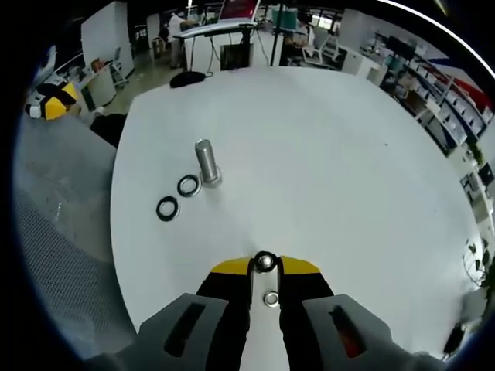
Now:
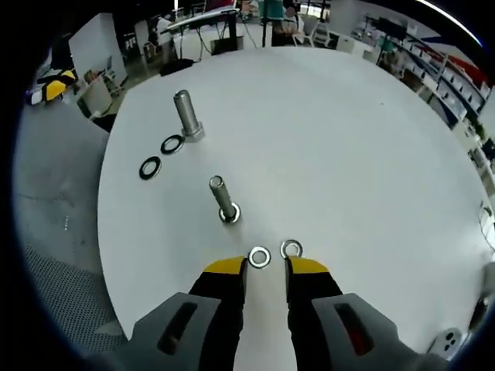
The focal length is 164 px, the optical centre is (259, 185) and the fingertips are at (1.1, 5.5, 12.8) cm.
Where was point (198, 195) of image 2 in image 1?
[219, 244]
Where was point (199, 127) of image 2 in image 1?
[217, 173]
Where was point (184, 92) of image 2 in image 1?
[206, 143]
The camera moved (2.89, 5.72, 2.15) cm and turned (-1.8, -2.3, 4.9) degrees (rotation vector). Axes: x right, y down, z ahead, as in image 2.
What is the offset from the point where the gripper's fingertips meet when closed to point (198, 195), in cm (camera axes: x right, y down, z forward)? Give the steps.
Same point in image 1: (219, 244)
Lens distortion: too large to triangulate
Depth ≈ 15.8 cm
Right of the camera ≈ -6.2 cm
Down from the camera ≈ 1.0 cm
Offset = (right, down, depth) − fingertips = (-6.2, 1.0, 15.8) − (1.1, 5.5, 12.8) = (-7.3, -4.5, 3.0) cm
Would the fingertips close on that exact spot? no
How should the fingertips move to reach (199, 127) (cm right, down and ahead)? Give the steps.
Same point in image 1: (217, 173)
Lens distortion: too large to triangulate
Depth ≈ 19.0 cm
Right of the camera ≈ -7.8 cm
Down from the camera ≈ -7.4 cm
Offset = (right, down, depth) − fingertips = (-7.8, -7.4, 19.0) − (1.1, 5.5, 12.8) = (-8.9, -12.9, 6.2) cm
Would the fingertips close on that exact spot? no
